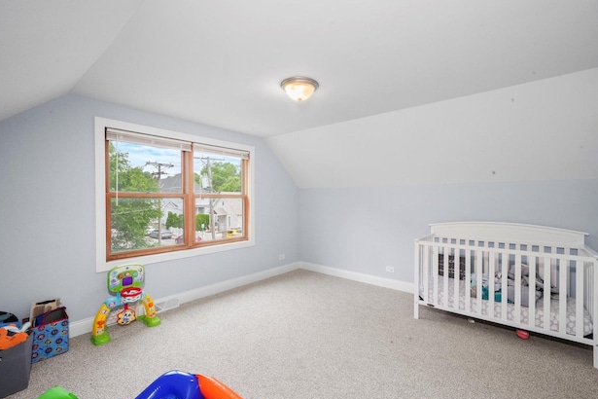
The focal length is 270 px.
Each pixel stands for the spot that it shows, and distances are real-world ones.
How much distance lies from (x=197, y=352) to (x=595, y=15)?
330 cm

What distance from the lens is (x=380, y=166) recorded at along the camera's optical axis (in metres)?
3.61

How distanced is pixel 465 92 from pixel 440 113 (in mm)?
313

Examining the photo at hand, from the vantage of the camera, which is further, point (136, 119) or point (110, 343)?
point (136, 119)

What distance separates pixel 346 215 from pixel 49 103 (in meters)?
3.63

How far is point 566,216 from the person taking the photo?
2653 mm

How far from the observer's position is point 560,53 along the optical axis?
68.8 inches

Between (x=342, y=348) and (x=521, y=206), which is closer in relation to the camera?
(x=342, y=348)

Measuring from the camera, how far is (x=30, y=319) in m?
2.17

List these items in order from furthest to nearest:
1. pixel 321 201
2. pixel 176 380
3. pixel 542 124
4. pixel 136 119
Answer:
pixel 321 201
pixel 136 119
pixel 542 124
pixel 176 380

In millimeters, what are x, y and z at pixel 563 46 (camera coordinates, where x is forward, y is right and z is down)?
(1671, 1634, -945)

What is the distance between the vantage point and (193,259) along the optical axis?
3.34 meters

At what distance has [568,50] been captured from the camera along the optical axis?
1.71m

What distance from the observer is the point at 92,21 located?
4.11 ft

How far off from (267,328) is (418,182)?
255 centimetres

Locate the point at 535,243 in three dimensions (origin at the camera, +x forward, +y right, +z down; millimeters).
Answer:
(2641, 2309, 434)

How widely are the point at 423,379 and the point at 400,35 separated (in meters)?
2.21

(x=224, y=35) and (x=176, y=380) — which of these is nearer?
(x=176, y=380)

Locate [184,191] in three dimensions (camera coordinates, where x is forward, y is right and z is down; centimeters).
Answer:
(334, -141, -10)

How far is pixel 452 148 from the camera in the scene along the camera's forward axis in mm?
2945

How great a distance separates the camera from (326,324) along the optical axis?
2.67 meters

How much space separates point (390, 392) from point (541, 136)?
2547 millimetres

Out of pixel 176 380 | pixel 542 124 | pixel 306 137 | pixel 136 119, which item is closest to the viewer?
pixel 176 380
